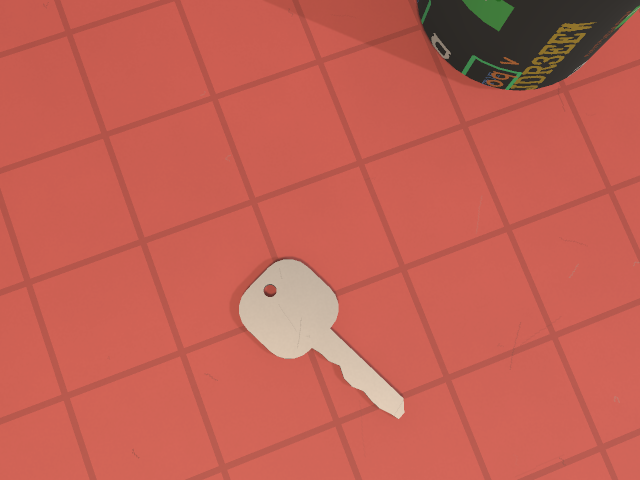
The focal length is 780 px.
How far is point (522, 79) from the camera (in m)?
0.240
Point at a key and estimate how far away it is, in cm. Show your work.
Location: (308, 327)
Edges: (257, 279), (401, 415)
Span in the image = sqrt((401 - 257)**2 + (415 - 279)**2) = 198 px
Actual span ~ 6.0 cm
Distance from the camera = focal length * actual span / span in the image = 780 * 6.0 / 198 = 23.6 cm
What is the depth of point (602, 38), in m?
0.220
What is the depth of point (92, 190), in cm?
24.2
